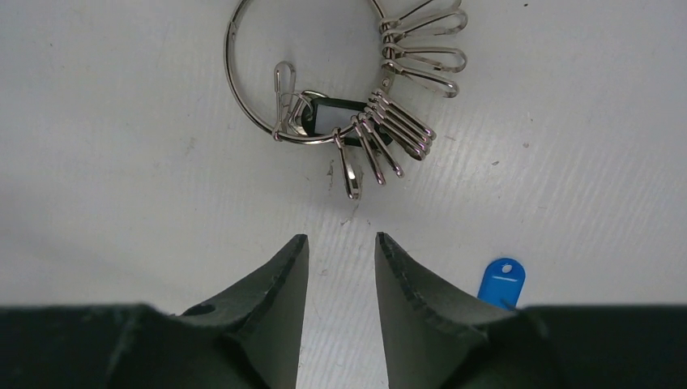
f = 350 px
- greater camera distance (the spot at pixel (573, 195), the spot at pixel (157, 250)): spot at pixel (157, 250)
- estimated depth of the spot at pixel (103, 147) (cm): 19.5
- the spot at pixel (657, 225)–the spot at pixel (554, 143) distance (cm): 7.3
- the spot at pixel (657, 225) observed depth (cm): 18.3
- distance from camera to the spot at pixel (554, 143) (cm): 17.5
